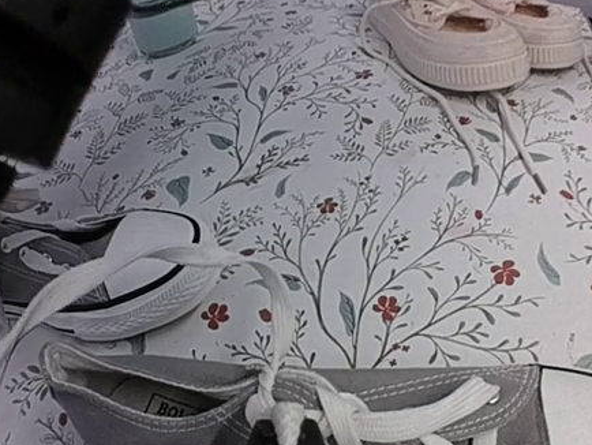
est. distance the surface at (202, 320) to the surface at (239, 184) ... 11.5 cm
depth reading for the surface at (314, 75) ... 43.6 cm
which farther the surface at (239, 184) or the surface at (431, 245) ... The surface at (239, 184)
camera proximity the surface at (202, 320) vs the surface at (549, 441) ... The surface at (549, 441)
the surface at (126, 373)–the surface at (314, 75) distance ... 34.5 cm
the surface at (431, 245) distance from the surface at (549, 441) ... 14.8 cm
